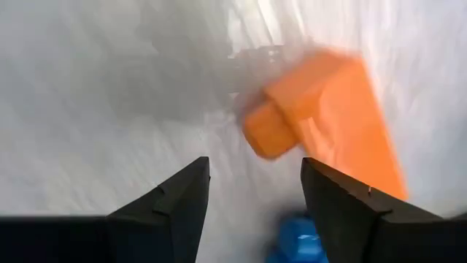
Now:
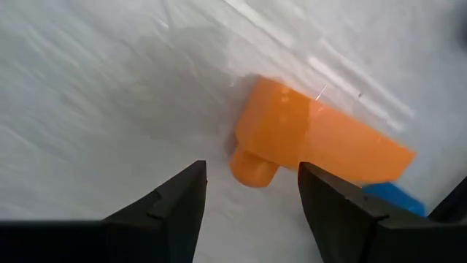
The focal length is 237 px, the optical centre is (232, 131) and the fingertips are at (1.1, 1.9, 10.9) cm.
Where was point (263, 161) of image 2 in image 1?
[287, 126]
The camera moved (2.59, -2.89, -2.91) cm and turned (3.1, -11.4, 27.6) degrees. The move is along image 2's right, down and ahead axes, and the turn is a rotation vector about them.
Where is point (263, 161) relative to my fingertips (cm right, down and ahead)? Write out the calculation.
In image 1: (287, 126)
Lens distortion: small
Without the rotation = (287, 126) rotated by (-3.1, 11.4, -27.6) degrees = (331, 100)
Parallax in x = 331 - 263 = 68 px
Pixels from centre = 331 - 232 = 99 px
Depth = (focal length * move right - pixels from centre * move ahead) / parallax = (237 * 2.59 - 99 * (-2.91)) / 68 = (613.83 - (-288.09)) / 68 = 901.92 / 68 = 13.3 cm
Right of the camera = (x - centre x) * depth / focal length = (263 - 232) * 13.3 / 237 = 1.7 cm
Down from the camera = (y - centre y) * depth / focal length = (161 - 131) * 13.3 / 237 = 1.7 cm
Offset = (right, down, depth) - fingertips = (1.7, 1.7, 13.3) - (1.1, 1.9, 10.9) = (0.6, -0.2, 2.4) cm
Between the fingers? no
